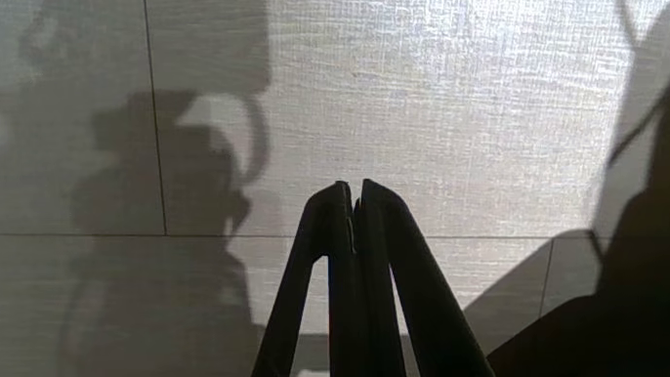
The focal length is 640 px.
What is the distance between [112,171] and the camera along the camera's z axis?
1.430ft

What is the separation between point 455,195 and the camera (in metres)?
0.451

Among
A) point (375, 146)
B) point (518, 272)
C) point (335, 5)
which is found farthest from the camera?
point (518, 272)

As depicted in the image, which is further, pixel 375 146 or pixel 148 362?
pixel 148 362

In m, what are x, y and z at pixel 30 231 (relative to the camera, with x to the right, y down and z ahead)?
(-0.222, 0.031, 0.451)

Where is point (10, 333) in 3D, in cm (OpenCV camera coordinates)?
(-25.6, 11.4, 48.1)

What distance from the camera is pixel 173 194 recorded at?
44.3 cm

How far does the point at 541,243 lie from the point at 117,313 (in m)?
0.320

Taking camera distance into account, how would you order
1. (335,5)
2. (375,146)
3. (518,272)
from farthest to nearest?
(518,272)
(375,146)
(335,5)

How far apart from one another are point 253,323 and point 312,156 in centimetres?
14.0

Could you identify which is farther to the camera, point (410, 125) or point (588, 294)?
point (588, 294)

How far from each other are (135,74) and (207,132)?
0.195 feet

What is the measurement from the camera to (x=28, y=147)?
16.86 inches

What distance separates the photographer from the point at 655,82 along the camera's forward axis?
1.401 feet

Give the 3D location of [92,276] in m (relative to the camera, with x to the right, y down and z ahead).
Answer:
(-0.182, 0.066, 0.464)

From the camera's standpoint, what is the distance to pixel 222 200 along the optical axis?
44.6 centimetres

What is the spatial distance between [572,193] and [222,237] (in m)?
0.249

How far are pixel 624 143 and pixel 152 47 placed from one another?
0.319 m

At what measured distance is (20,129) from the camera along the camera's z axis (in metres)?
0.424

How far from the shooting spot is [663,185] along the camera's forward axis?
0.453m

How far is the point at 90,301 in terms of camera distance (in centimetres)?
47.1

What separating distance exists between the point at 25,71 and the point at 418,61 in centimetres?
25.6

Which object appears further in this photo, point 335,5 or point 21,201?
point 21,201
